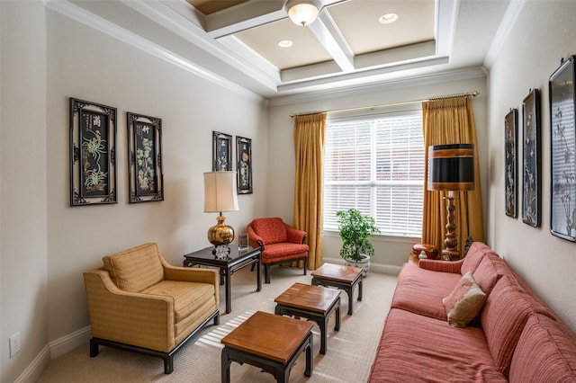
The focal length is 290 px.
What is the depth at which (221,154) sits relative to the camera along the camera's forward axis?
4289mm

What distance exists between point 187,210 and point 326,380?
250 cm

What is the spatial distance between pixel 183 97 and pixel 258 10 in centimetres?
146

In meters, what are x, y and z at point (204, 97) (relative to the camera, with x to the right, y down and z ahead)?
(-1.12, -1.27, 3.98)

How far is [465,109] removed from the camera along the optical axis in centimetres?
395

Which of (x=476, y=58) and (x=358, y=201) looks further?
(x=358, y=201)

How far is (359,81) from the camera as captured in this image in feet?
14.3

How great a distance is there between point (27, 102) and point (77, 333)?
1.92 meters

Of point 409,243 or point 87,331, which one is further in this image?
point 409,243

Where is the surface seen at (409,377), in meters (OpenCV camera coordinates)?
(0.61, 0.93, 1.48)

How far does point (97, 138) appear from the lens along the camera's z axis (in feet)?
8.82

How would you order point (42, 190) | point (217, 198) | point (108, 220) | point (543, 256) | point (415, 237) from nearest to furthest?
point (543, 256) → point (42, 190) → point (108, 220) → point (217, 198) → point (415, 237)

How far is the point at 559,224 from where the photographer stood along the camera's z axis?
5.13 feet

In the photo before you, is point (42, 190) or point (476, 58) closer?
point (42, 190)

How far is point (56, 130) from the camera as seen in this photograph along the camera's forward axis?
7.84 feet

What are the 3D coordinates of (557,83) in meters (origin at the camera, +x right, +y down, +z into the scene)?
(1.44, -0.58, 1.58)

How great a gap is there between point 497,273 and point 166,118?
3.46 meters

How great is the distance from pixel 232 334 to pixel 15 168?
1.83 m

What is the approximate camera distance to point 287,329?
203 centimetres

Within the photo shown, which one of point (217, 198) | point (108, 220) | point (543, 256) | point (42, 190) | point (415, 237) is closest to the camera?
point (543, 256)

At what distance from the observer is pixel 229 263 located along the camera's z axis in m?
3.17

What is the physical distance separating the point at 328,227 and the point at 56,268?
3711 mm

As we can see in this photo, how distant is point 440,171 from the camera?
3367mm
